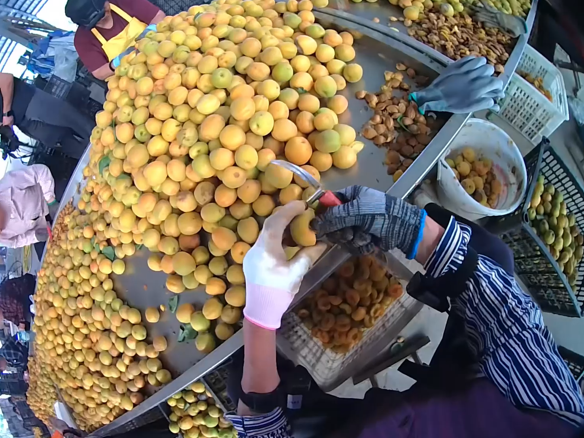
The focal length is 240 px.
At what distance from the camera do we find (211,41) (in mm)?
428

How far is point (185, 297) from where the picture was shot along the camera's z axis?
500mm

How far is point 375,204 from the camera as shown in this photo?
0.254m

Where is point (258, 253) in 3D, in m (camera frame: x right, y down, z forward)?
(-0.037, 0.039, 0.266)

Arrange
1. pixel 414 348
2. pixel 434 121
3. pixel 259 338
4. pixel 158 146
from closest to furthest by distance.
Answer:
1. pixel 259 338
2. pixel 434 121
3. pixel 158 146
4. pixel 414 348

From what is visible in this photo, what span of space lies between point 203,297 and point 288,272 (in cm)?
31.1

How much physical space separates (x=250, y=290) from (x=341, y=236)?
0.124 metres

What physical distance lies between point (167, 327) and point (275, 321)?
0.407m

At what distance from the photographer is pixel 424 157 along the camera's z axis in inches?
14.04

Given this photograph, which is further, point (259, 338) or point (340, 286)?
point (340, 286)

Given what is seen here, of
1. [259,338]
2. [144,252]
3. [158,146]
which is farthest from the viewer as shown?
[144,252]

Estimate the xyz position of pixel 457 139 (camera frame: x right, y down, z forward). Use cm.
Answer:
(52.0, -25.0, 59.7)

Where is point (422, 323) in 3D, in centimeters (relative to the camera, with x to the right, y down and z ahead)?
(45.5, 34.4, 68.6)

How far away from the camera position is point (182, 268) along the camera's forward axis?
1.504 feet

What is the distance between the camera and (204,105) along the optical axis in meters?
0.409

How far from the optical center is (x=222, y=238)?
17.57 inches

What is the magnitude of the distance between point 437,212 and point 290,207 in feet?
1.571

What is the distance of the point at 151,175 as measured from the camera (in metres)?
0.429

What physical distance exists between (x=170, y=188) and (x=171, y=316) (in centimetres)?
31.6

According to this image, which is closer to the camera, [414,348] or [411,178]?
[411,178]

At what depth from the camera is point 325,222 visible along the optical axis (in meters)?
0.271

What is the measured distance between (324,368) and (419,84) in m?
0.751

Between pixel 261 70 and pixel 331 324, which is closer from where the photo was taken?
pixel 261 70
